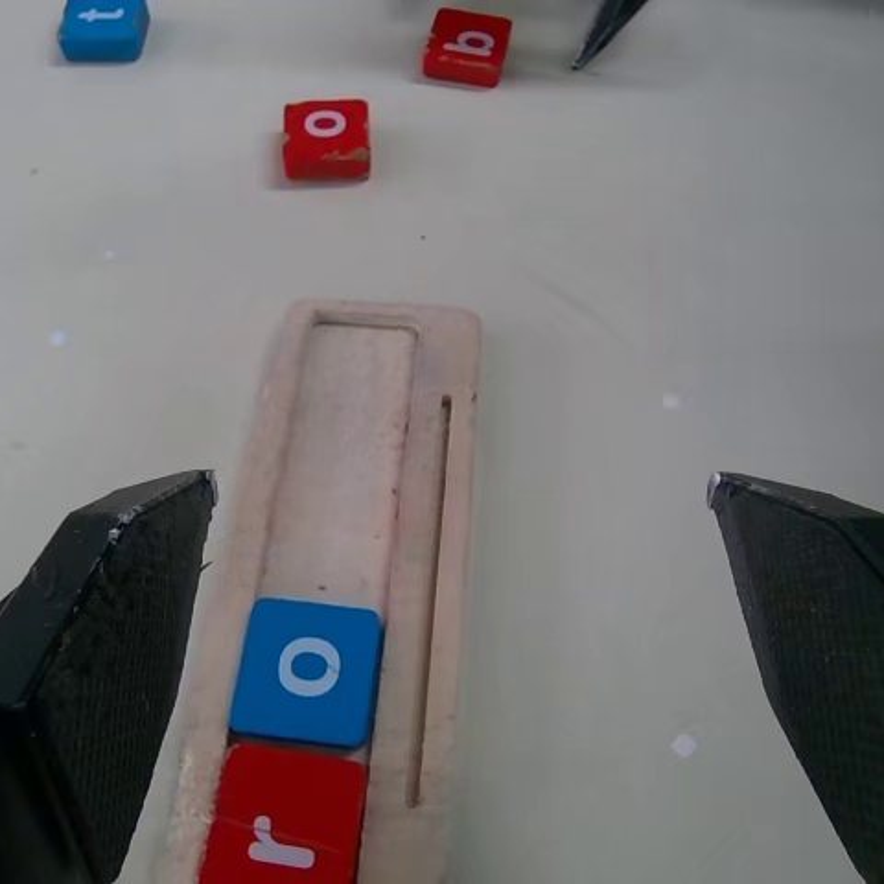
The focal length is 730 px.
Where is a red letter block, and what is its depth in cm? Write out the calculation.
Location: (326, 133)
Endpoints: (284, 139), (369, 139)
Size in the image = 369 − 284 = 85 px
Actual size ≈ 2.9 cm
Distance from the camera = focal length × actual size / size in the image = 730 × 2.9 / 85 = 24.9 cm
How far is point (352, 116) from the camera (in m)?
0.257
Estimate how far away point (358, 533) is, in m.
0.188
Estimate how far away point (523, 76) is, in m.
0.281
